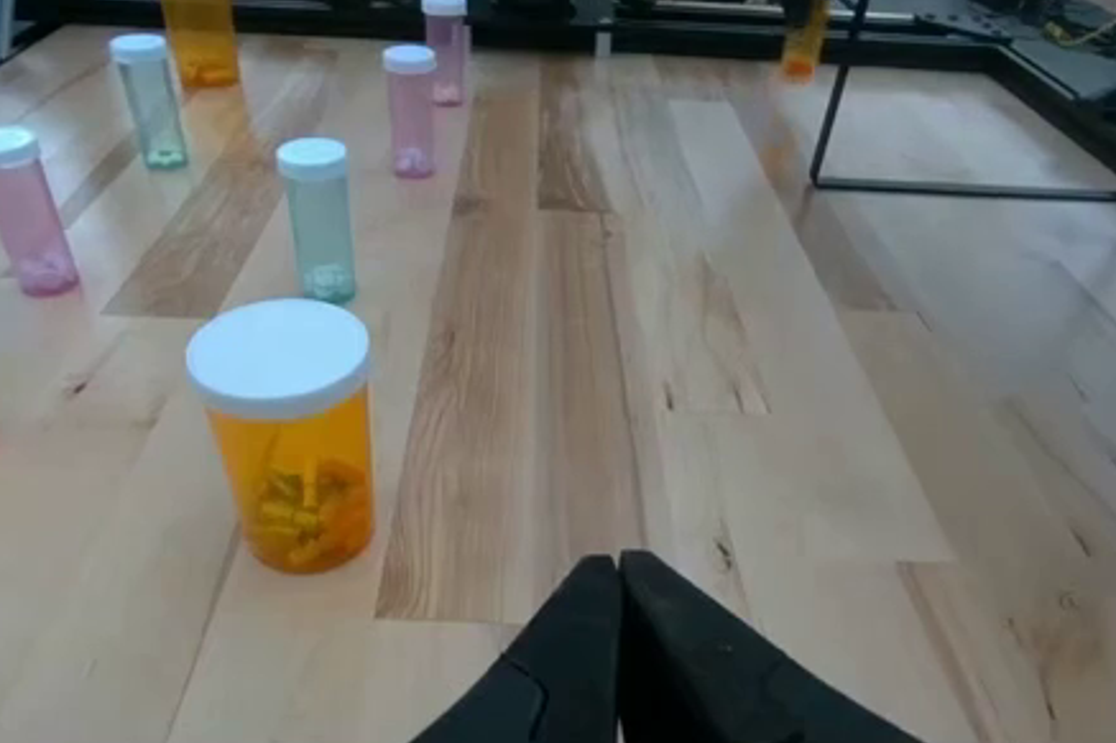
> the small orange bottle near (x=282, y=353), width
0.038 metres
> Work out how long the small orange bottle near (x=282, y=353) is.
0.075 metres
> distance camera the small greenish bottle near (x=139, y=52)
0.400 metres
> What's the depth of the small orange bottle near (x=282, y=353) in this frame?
0.206 metres
